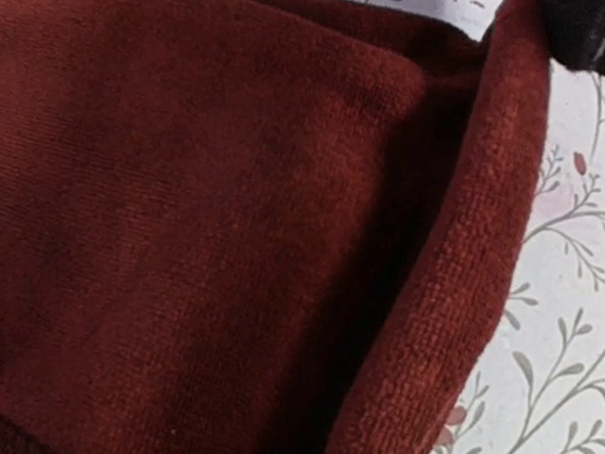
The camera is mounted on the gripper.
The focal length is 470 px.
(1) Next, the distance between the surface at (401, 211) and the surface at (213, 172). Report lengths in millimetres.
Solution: Roughly 44 mm in a straight line.
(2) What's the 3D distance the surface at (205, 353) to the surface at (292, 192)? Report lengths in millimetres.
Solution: Roughly 39 mm.
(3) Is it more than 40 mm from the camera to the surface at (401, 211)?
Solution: yep
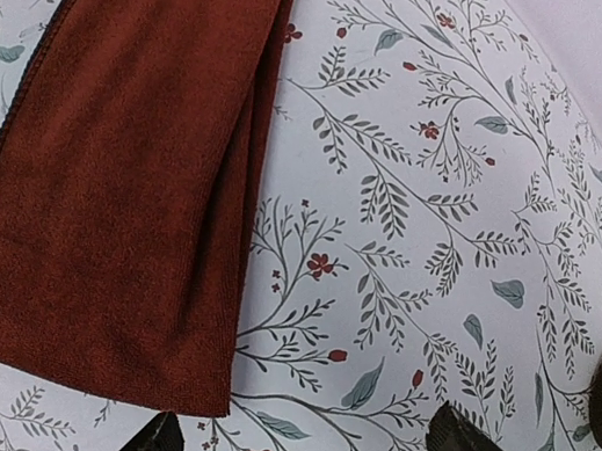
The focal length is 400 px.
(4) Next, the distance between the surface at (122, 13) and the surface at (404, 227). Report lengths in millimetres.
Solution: Roughly 203 mm in a straight line.
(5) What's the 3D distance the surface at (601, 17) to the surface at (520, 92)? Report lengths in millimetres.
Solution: Roughly 120 mm.
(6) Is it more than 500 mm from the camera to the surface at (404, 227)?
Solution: nope
